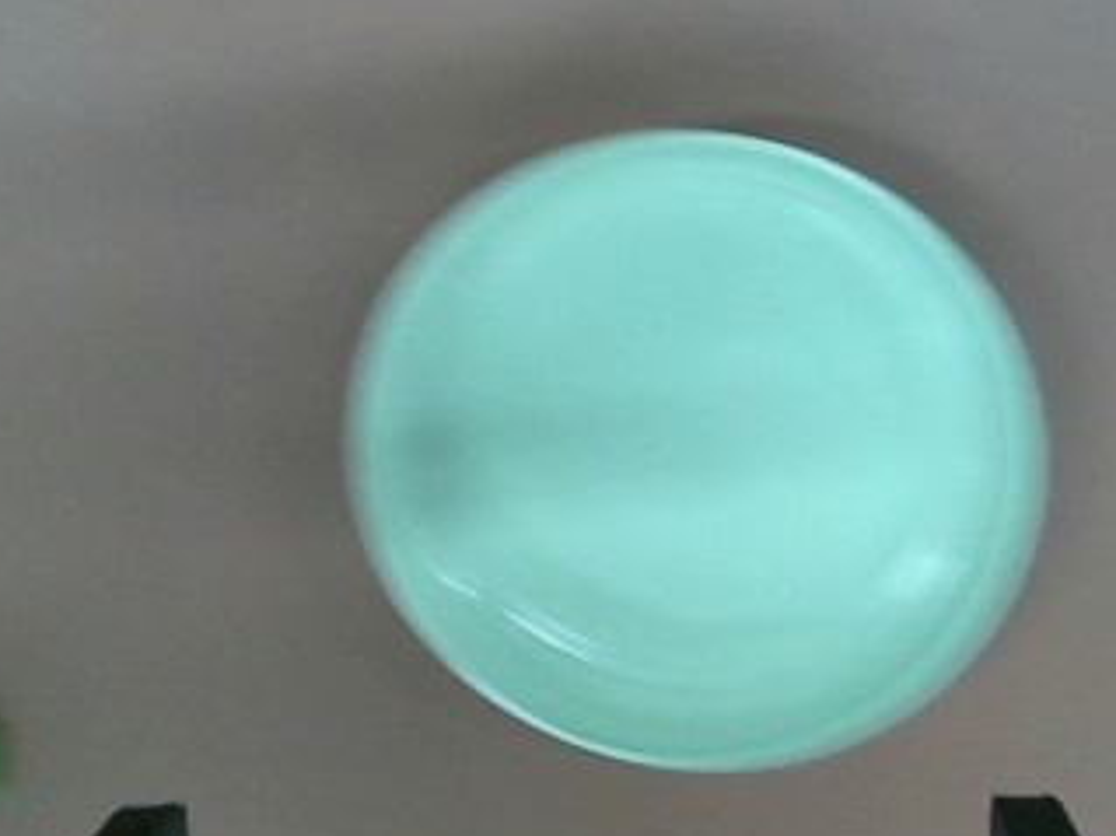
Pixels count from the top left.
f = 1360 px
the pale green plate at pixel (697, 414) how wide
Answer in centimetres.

20.3 cm

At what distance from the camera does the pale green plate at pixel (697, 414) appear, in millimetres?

415 mm

